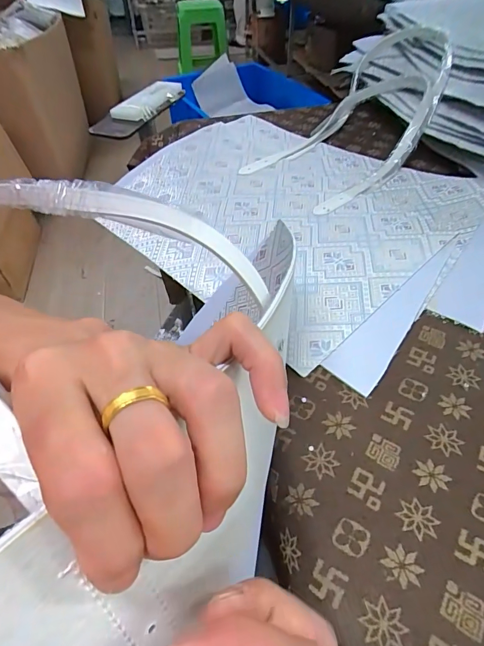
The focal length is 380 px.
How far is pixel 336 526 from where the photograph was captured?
24.3 cm

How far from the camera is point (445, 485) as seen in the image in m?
0.258

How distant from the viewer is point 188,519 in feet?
0.368

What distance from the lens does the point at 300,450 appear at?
10.86 inches

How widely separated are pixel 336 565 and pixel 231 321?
0.176 metres

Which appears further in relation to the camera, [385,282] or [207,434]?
[385,282]

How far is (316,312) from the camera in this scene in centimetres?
35.9

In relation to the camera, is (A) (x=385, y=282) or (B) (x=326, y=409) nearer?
(B) (x=326, y=409)

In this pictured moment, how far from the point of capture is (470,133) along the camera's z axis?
1.575 ft

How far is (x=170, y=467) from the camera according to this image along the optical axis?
106 millimetres

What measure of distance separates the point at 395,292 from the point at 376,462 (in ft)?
0.564

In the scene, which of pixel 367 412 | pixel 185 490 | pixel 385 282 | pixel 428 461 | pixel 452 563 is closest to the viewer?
pixel 185 490

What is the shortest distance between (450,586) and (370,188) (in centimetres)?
43.9

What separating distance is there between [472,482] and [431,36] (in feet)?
2.199

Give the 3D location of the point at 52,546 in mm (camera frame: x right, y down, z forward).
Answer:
(-57, 67, 113)

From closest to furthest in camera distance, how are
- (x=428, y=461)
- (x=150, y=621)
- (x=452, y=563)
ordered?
(x=150, y=621) < (x=452, y=563) < (x=428, y=461)

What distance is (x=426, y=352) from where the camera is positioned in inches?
13.03

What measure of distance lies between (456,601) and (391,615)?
0.039 metres

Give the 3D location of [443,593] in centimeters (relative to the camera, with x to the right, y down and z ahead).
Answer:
(11.7, 15.7, 21.9)

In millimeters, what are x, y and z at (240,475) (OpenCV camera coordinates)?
(-1, 49, 121)

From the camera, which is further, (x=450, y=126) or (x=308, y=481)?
(x=450, y=126)

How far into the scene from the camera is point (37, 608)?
0.110m

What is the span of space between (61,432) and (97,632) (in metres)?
0.071
